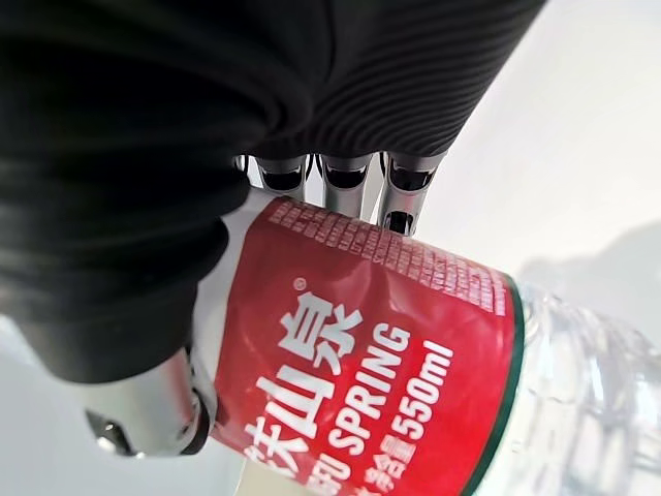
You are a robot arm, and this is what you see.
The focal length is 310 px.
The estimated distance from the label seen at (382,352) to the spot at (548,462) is 47 mm.
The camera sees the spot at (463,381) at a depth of 75 mm.
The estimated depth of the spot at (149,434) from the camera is 72 mm.
